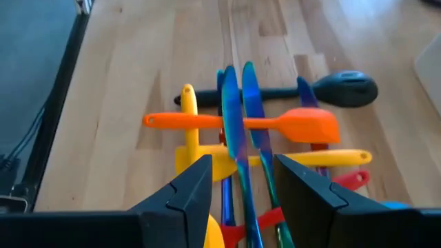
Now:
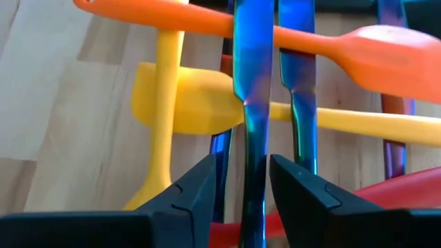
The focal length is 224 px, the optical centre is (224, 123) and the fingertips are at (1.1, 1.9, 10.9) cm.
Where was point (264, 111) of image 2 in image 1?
[245, 162]
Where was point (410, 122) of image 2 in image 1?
[327, 153]
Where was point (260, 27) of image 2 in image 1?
[236, 118]
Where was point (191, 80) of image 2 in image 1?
[205, 151]
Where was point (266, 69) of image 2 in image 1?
[243, 139]
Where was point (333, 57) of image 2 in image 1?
[277, 128]
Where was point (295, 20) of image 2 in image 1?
[254, 113]
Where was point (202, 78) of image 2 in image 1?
[211, 149]
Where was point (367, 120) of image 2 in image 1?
[303, 156]
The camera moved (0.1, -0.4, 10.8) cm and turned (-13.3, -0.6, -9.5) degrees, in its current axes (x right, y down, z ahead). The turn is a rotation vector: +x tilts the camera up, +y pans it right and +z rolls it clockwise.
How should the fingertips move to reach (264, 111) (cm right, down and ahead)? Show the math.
In image 1: (245, 162)
Lens distortion: small, but there's too little parallax to triangulate reliably
Depth ≈ 10.7 cm
Right of the camera = (x − centre x) × depth / focal length = (264 − 224) × 10.7 / 224 = 1.9 cm
Down from the camera = (y − centre y) × depth / focal length = (111 − 123) × 10.7 / 224 = -0.6 cm
Offset = (right, down, depth) − fingertips = (1.9, -0.6, 10.7) − (1.1, 1.9, 10.9) = (0.8, -2.5, -0.2) cm
Would closing now pinch that exact spot? no
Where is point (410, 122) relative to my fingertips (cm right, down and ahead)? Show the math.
In image 1: (327, 153)
Lens distortion: small
With the camera's turn undone = (327, 153) rotated by (13.3, 0.6, 9.5) degrees = (326, 118)
Parallax in x = 326 − 410 = -84 px
Pixels from centre = 326 − 224 = 102 px
Depth = (focal length × move right − pixels from centre × move ahead) / parallax = (224 × 0.1 − 102 × 10.8) / (-84) = (22.4 − 1101.6) / (-84) = -1079.2 / (-84) = 12.8 cm
Right of the camera ≈ 10.8 cm
Down from the camera ≈ -0.1 cm
Offset = (right, down, depth) − fingertips = (10.8, -0.1, 12.8) − (1.1, 1.9, 10.9) = (9.7, -2.0, 1.9) cm
Would closing now pinch that exact spot? no
